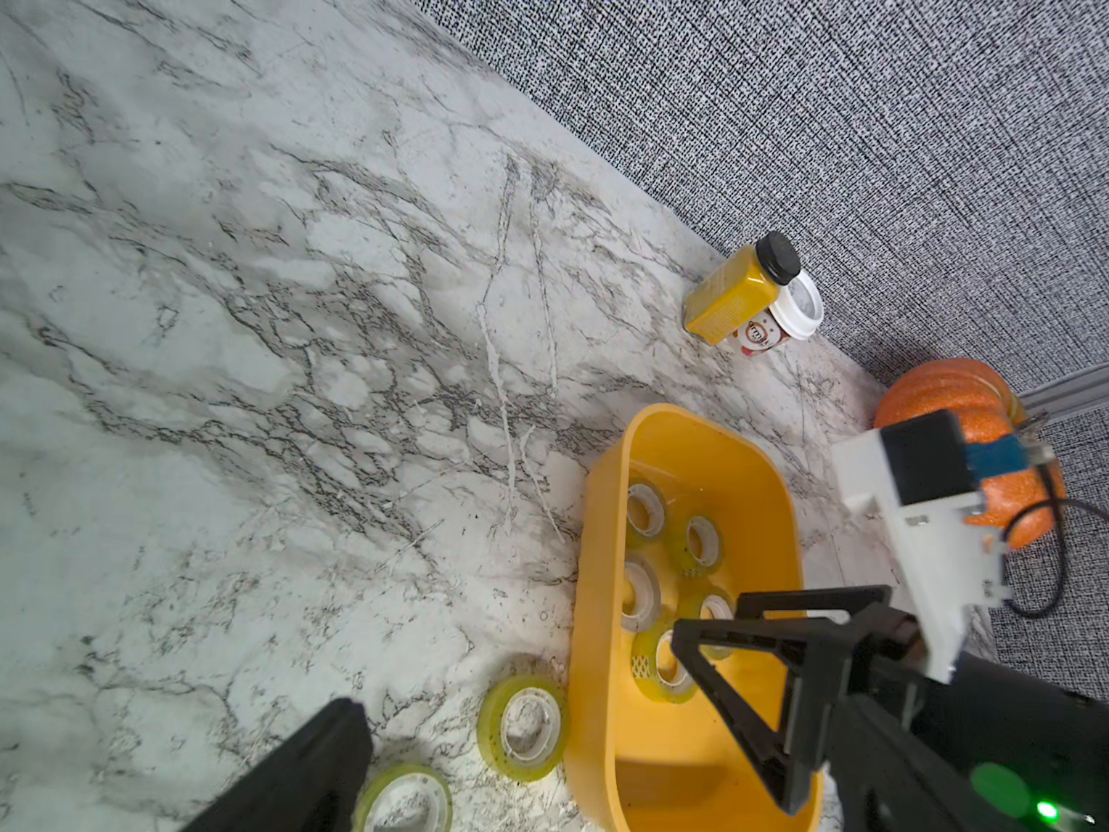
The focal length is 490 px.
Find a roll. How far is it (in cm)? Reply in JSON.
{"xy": [525, 718], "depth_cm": 26.8}
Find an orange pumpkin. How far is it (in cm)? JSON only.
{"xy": [960, 385], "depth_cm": 52.5}
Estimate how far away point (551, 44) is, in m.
0.44
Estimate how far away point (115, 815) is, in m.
0.18
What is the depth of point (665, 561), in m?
0.35
